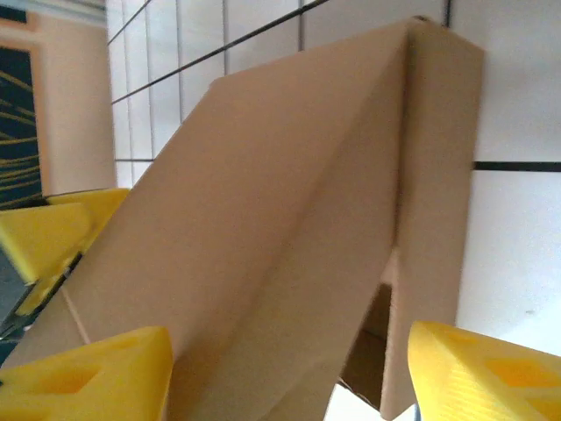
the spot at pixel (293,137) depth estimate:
12.3 centimetres
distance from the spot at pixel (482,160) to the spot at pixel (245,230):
11.1 centimetres
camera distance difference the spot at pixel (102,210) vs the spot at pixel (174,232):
8.7 centimetres
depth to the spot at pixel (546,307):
13.7 centimetres
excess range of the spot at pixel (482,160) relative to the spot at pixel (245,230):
4.1 centimetres
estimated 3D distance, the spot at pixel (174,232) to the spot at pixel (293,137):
5.9 centimetres
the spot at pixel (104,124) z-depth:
69.5 centimetres
